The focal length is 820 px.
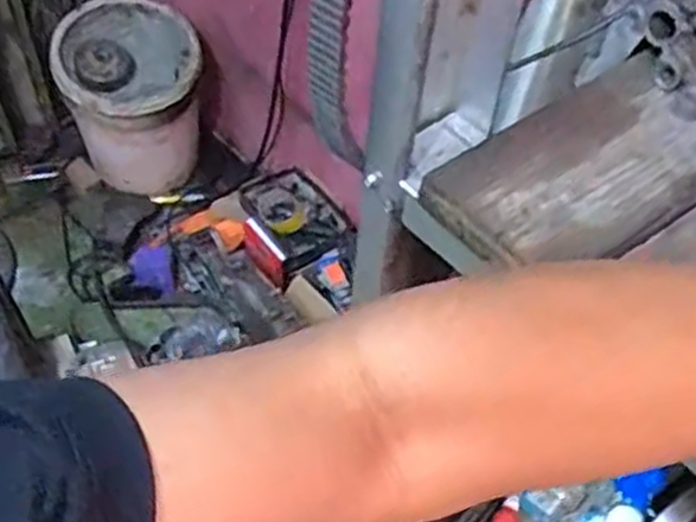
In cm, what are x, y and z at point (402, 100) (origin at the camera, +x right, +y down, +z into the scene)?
(3.0, -8.5, 46.9)

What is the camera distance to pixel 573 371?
27.0 cm

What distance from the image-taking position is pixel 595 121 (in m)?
0.513

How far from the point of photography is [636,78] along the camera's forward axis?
54.2cm

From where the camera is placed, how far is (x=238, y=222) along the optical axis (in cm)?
176.9

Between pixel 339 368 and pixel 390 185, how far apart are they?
0.831 feet

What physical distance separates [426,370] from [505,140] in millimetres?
264

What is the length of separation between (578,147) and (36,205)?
1.672 metres

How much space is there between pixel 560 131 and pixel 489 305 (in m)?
0.259

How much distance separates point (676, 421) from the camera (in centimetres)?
28.0

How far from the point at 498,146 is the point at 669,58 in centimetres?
12.6

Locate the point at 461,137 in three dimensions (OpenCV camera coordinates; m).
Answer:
(0.074, -0.077, 0.554)

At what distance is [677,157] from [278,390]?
1.122ft

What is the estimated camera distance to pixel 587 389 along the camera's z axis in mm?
271

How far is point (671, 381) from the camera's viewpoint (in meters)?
0.273

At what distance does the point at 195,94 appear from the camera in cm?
166.8

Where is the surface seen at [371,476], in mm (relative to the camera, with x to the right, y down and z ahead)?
(8, 71, 261)

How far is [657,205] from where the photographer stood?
0.482 metres
